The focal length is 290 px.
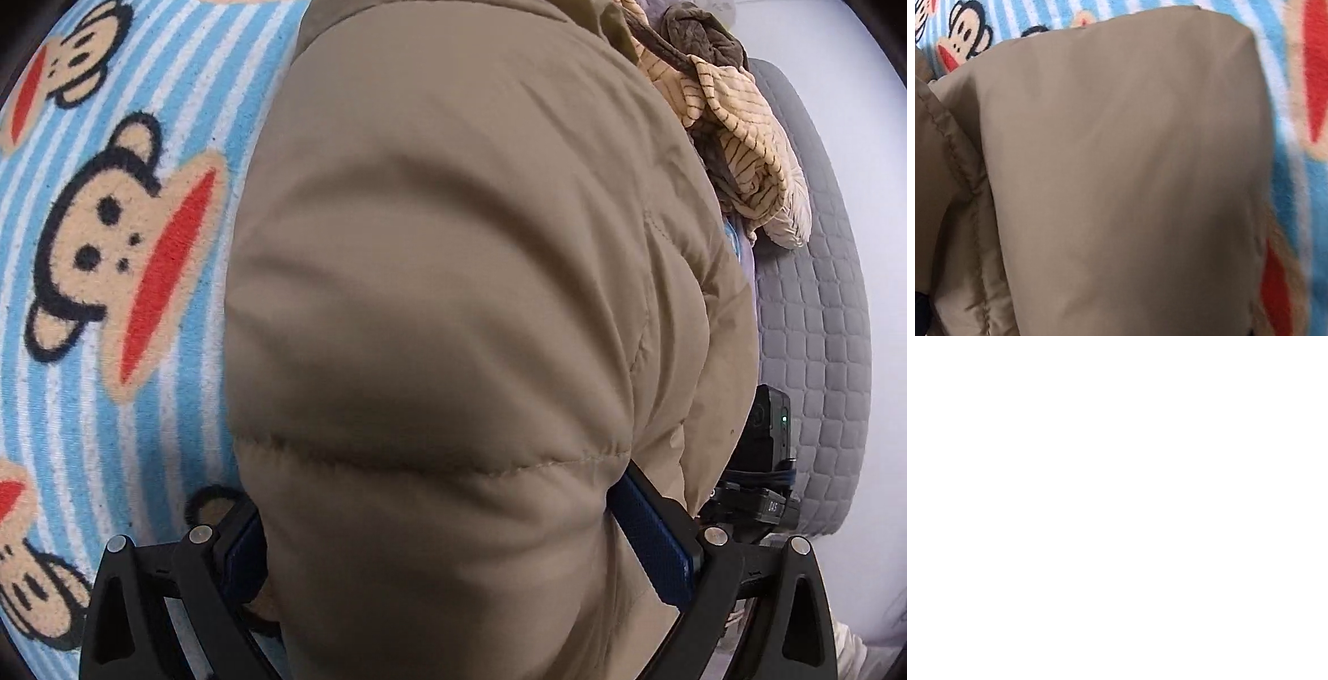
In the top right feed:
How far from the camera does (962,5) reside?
182 millimetres

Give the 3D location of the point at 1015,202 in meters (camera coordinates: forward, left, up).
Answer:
(0.072, 0.028, -0.009)

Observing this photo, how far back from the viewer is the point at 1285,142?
0.10 m

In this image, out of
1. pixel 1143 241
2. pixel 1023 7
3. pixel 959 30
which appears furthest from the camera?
pixel 959 30

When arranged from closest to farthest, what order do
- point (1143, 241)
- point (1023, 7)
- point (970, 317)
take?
point (1143, 241) < point (970, 317) < point (1023, 7)

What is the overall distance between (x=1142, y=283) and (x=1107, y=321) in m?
0.01

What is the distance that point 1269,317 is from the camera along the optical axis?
0.09 meters

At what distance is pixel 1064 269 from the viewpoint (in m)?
0.06

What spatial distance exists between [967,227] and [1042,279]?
42 mm

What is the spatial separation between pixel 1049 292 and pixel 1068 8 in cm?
14.0

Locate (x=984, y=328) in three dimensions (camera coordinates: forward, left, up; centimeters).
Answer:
(8.1, 4.6, -5.6)

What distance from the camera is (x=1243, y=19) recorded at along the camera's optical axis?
0.10 metres

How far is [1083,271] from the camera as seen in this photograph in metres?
0.06

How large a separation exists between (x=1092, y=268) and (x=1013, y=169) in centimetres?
3.4

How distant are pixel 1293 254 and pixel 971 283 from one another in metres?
0.12

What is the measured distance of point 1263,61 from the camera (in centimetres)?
9.9

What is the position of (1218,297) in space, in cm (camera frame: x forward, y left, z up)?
(6.1, -2.4, -2.9)

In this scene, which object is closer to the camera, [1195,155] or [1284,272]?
[1195,155]

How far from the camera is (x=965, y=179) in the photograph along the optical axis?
9.1 cm

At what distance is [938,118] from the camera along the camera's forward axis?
0.08 meters

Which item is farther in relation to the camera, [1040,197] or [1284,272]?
[1284,272]
